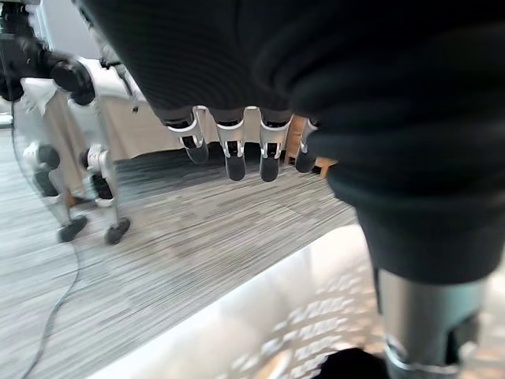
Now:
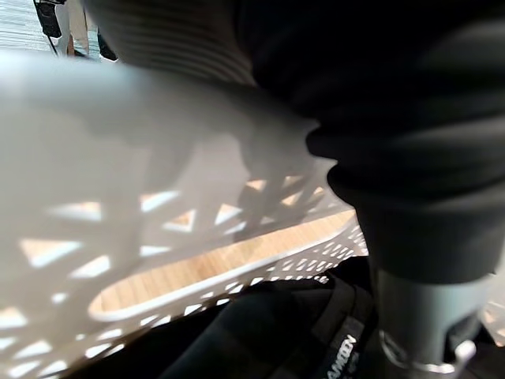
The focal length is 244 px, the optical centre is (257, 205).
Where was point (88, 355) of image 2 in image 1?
out of view
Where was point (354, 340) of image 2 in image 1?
out of view
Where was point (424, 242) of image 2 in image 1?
on the gripper
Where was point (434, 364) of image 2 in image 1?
on the gripper
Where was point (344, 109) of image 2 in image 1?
on the gripper
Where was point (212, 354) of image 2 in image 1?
out of view
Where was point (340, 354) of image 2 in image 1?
out of view
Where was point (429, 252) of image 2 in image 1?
on the gripper
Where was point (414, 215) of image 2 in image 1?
on the gripper
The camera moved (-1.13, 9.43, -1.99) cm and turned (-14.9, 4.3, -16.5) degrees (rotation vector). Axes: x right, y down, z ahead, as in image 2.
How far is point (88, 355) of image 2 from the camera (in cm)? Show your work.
Match in image 1: out of view, so can't triangulate
Estimated depth: about 8.7 cm
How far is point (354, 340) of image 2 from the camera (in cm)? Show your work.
Match in image 1: out of view, so can't triangulate
Estimated depth: about 12.6 cm
